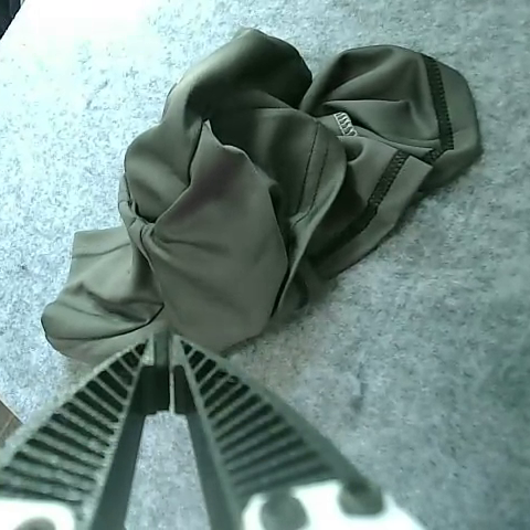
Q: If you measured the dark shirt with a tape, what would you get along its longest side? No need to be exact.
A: 255 mm
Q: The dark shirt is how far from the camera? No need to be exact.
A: 219 mm
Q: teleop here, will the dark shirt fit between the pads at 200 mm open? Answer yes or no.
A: Yes
